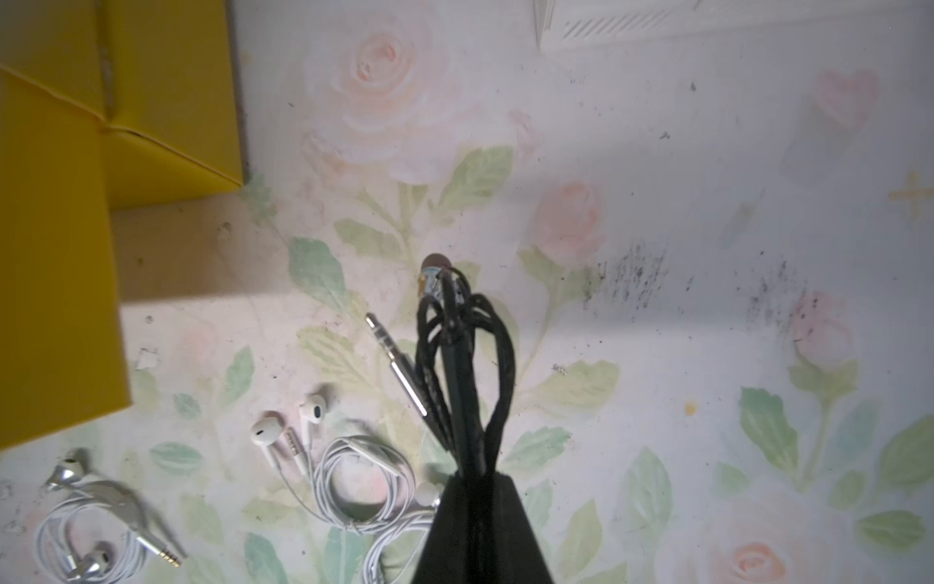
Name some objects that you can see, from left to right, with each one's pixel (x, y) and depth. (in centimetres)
white plastic object: [265, 432], 20.6 cm
white plastic object: [313, 410], 19.5 cm
white wired earphone: [406, 507], 20.7 cm

